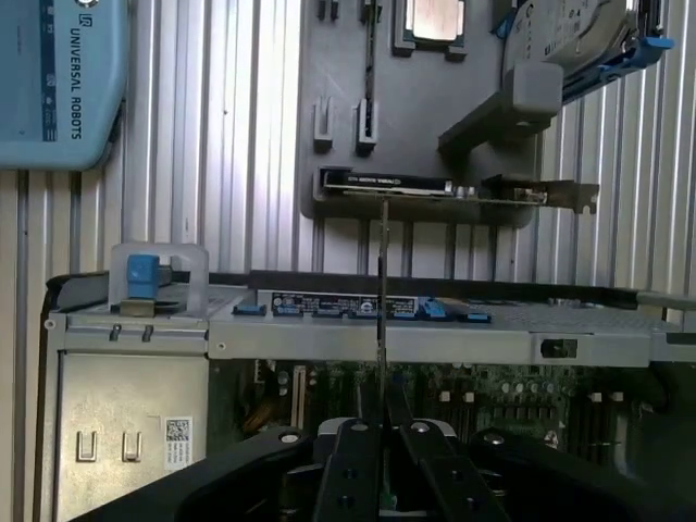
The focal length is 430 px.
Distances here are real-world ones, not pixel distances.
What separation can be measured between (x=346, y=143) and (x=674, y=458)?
362 millimetres

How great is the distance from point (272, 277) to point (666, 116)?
1.321 ft

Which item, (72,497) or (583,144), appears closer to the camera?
(72,497)

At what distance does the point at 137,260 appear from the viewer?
19.9 centimetres

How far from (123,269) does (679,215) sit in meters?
0.480

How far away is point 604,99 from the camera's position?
39.9 cm

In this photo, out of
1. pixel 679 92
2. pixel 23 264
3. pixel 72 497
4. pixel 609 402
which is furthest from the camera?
pixel 679 92

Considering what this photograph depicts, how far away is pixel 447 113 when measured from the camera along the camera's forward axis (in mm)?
373

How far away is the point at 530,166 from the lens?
38.5 centimetres

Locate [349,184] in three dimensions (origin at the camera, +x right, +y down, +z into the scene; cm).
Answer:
(0.2, -5.6, 29.6)

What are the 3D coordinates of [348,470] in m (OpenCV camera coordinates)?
(0.000, 0.042, 0.087)

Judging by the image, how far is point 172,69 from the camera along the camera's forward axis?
0.353m

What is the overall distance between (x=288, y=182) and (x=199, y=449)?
9.09 inches

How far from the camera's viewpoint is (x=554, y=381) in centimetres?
37.8

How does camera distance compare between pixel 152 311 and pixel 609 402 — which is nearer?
pixel 152 311

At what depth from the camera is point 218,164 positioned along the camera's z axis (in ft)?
1.183

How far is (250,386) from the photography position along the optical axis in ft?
1.099

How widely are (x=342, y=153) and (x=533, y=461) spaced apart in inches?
12.07

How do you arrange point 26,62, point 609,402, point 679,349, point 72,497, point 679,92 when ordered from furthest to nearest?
point 679,92 > point 609,402 > point 26,62 > point 679,349 > point 72,497

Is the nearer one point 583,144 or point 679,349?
point 679,349

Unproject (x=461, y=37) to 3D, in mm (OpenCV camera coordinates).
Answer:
(97, -195, 361)

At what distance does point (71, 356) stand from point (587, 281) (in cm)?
41.1

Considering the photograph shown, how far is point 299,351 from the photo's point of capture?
0.655 feet
